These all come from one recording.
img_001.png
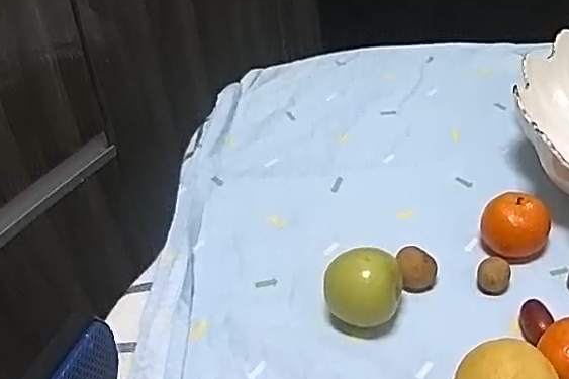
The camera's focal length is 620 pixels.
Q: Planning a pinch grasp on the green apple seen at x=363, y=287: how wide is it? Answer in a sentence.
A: To grasp the green apple seen at x=363, y=287, the gripper must open about 45 millimeters.
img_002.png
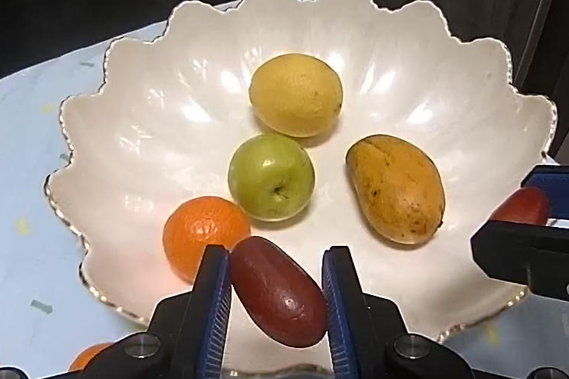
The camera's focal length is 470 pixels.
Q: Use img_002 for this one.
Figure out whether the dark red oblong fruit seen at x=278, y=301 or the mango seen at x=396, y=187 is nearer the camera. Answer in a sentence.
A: Of the two, the mango seen at x=396, y=187 and the dark red oblong fruit seen at x=278, y=301, the one nearest the camera is the dark red oblong fruit.
